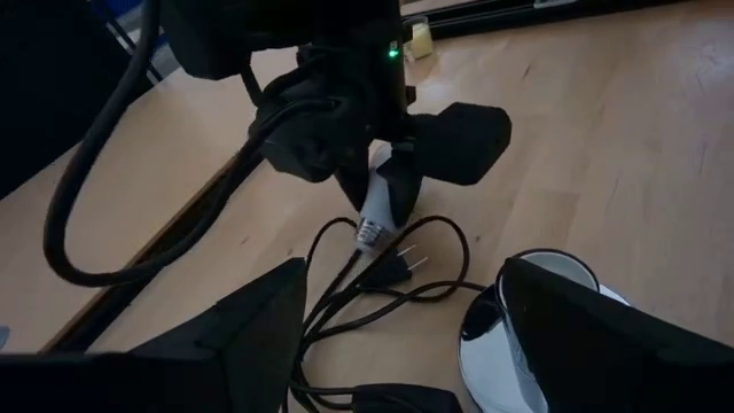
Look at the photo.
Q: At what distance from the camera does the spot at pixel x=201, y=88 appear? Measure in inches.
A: 35.5 in.
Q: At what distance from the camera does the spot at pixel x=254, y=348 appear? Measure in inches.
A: 2.8 in.
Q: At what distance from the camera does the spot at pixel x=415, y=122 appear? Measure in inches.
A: 9.0 in.
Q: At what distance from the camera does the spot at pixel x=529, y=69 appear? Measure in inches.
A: 16.5 in.
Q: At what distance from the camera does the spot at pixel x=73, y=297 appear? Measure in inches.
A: 17.4 in.
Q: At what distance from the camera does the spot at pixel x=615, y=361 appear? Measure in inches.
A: 2.5 in.
